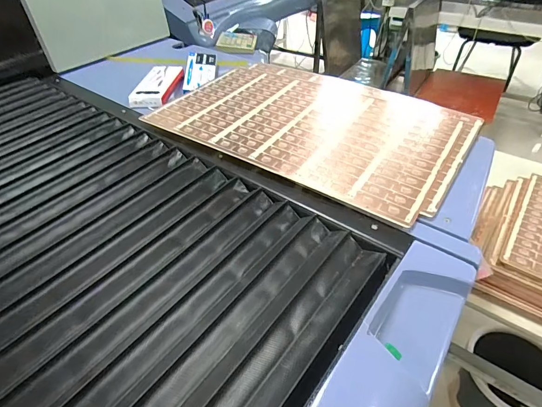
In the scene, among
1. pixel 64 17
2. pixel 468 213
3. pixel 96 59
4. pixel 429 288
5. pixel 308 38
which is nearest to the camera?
pixel 429 288

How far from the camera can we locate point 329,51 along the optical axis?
83.58 inches

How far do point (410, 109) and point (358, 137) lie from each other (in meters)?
0.137

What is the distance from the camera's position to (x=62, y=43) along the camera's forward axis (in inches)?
33.21

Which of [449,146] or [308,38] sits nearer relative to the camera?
[449,146]

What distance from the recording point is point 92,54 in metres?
0.914

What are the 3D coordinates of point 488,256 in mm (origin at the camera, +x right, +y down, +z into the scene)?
(385, 93, 617)

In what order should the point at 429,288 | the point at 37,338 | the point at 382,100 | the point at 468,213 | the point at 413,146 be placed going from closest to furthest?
1. the point at 37,338
2. the point at 429,288
3. the point at 468,213
4. the point at 413,146
5. the point at 382,100

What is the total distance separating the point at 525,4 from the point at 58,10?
2266mm

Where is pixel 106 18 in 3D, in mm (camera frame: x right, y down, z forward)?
(-430, -481, 907)

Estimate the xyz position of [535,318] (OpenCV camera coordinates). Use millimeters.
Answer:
(445, 193, 587)

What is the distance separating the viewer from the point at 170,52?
1023mm

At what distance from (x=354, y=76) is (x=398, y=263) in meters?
2.187

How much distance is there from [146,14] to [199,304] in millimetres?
911

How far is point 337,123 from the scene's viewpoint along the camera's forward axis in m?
0.613

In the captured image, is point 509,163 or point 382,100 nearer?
point 382,100

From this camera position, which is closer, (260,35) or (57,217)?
(57,217)

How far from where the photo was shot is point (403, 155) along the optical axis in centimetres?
54.3

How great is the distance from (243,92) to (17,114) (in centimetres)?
45.7

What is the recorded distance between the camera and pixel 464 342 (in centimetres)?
101.0

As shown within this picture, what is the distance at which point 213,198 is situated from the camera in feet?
1.676

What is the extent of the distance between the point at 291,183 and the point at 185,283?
8.55 inches

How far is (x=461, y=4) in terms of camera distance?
6.665 ft
